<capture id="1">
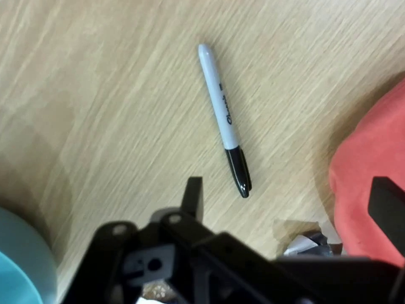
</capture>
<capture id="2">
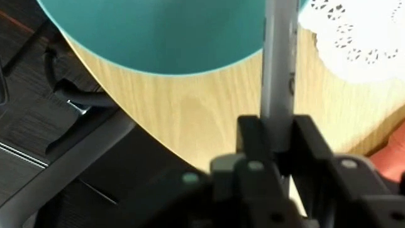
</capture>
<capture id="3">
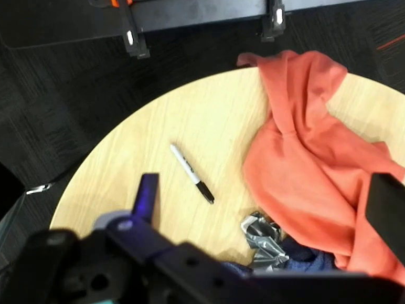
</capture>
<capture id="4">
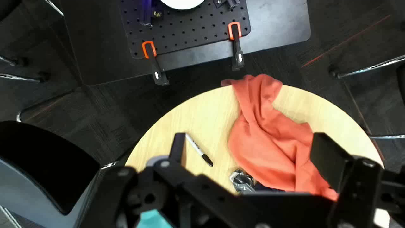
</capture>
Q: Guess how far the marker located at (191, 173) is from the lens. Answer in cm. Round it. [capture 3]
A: Around 70 cm.
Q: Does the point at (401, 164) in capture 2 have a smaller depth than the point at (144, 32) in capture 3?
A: Yes.
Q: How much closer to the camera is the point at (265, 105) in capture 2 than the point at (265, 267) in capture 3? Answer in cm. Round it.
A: 58 cm.
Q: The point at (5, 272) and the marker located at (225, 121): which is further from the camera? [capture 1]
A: The point at (5, 272).
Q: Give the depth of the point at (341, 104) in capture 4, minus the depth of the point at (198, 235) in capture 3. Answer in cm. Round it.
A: 86 cm.
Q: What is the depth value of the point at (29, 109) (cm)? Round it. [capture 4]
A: Around 140 cm.
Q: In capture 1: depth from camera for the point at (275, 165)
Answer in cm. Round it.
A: Around 27 cm.
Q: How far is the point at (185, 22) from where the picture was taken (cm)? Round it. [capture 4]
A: Around 64 cm.
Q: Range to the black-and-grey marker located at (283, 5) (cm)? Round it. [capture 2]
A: Around 15 cm.
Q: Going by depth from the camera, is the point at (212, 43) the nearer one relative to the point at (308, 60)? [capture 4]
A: Yes.
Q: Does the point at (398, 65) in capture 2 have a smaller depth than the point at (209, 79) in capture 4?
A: Yes.
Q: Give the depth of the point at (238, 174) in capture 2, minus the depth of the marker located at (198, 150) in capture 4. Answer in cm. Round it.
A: -61 cm.
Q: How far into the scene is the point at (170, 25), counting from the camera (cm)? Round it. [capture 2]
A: Around 32 cm.
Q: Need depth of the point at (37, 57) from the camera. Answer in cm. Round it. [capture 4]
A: Around 136 cm.
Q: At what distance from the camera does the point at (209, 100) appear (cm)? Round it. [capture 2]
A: Around 41 cm.
